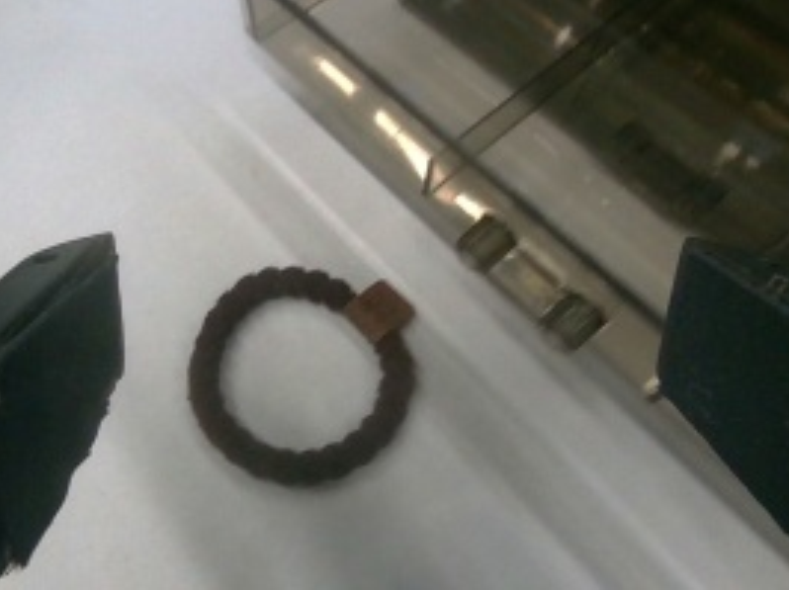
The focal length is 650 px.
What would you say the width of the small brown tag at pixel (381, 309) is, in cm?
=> about 1.5 cm
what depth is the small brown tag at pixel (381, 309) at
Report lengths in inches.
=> about 7.1 in
